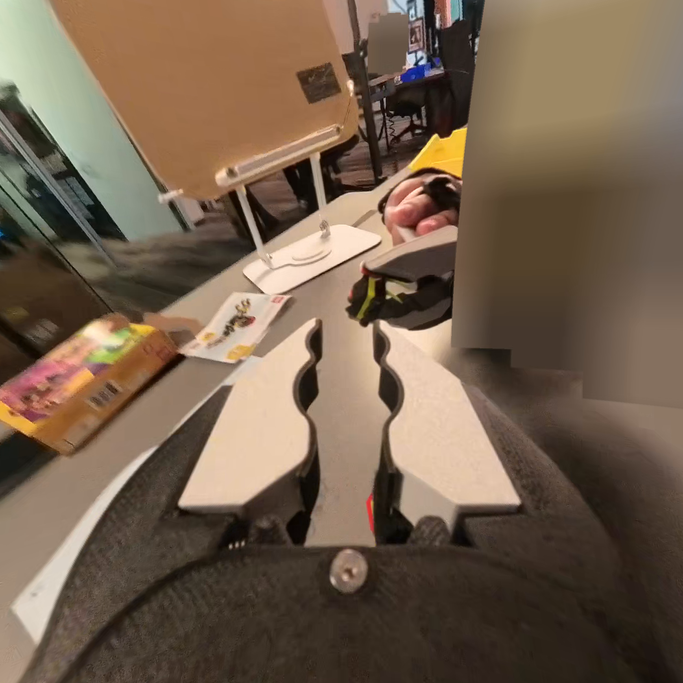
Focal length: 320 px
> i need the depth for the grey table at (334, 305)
The estimated depth of the grey table at (334, 305) from the camera is 43.4 cm.
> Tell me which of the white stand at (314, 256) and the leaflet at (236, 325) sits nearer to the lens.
Looking at the white stand at (314, 256) and the leaflet at (236, 325), what sits nearer the lens is the leaflet.
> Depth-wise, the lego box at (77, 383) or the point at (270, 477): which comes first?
Of the lego box at (77, 383) and the point at (270, 477), the one in front from the camera's view is the point at (270, 477).
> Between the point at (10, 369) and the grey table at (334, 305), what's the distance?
In the real scene, the point at (10, 369) and the grey table at (334, 305) are separated by 269.7 cm, point to point.
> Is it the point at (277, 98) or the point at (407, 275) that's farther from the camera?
Checking the point at (277, 98) against the point at (407, 275), the farther from the camera turns out to be the point at (277, 98).
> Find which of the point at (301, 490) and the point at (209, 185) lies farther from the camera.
In terms of distance to the camera, between the point at (301, 490) and the point at (209, 185) the larger belongs to the point at (209, 185).
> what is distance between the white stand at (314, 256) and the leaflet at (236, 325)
Going straight from the white stand at (314, 256) to the leaflet at (236, 325) covers 19.2 cm.
